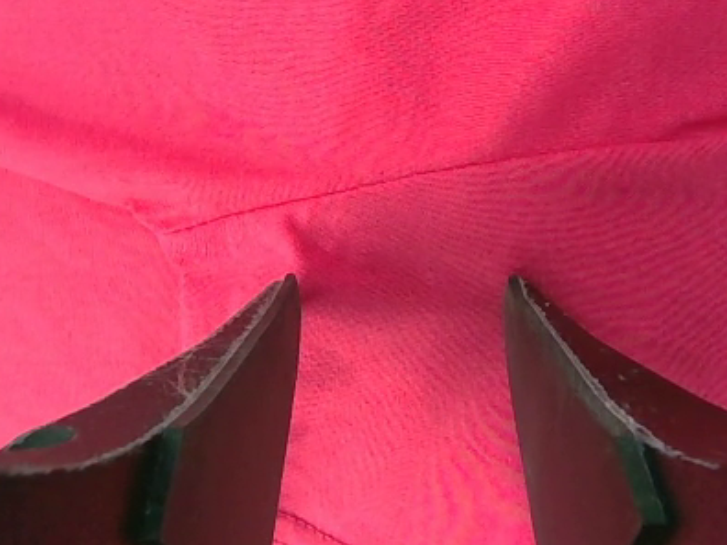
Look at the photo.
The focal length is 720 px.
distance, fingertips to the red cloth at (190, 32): 8cm
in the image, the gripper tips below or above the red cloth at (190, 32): below
